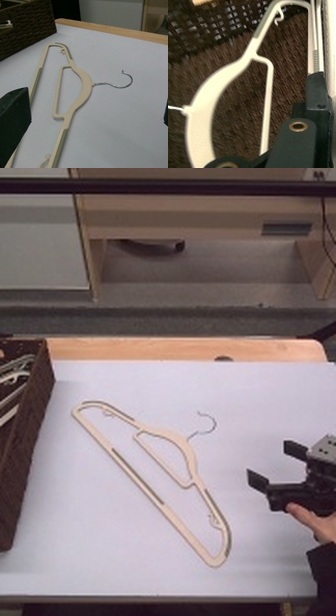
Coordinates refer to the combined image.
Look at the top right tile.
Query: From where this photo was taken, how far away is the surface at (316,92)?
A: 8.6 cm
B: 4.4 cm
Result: A
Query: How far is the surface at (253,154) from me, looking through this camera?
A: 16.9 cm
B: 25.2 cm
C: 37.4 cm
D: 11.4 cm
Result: B
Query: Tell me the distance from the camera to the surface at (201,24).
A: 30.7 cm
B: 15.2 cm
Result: A
